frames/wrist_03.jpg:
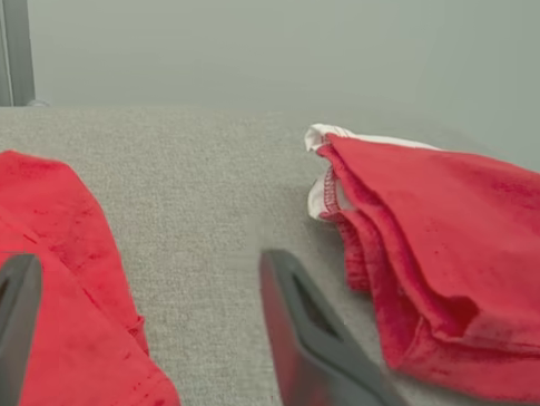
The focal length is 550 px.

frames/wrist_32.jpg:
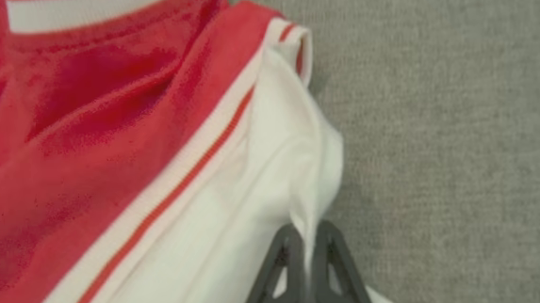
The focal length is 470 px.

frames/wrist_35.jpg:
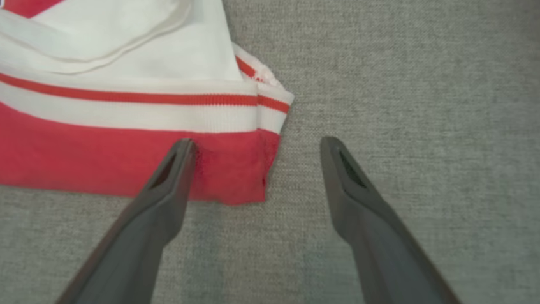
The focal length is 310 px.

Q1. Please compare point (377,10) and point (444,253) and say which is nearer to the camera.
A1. Point (444,253)

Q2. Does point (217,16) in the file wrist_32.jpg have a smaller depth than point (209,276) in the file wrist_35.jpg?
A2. No

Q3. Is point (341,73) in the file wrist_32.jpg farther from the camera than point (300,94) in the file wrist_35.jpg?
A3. Yes

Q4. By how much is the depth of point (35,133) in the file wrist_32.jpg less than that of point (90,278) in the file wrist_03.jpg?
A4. 7.5cm

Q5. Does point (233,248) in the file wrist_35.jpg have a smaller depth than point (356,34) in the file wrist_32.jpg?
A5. Yes

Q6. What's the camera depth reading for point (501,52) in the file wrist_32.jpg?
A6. About 13.8cm

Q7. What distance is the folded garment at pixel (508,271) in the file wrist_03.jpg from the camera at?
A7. About 25.6cm

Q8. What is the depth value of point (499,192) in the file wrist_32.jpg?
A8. About 11.8cm

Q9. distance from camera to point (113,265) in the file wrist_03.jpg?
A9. About 23.2cm

